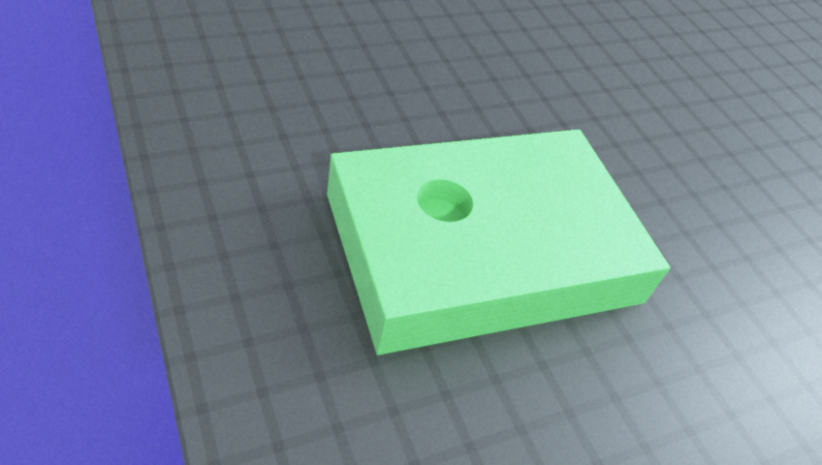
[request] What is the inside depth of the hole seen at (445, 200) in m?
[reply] 0.016
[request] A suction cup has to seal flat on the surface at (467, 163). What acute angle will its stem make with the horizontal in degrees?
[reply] 90
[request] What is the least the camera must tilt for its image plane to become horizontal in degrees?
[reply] 41
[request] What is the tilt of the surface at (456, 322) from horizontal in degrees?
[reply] 90
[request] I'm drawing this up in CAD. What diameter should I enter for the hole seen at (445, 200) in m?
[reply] 0.029
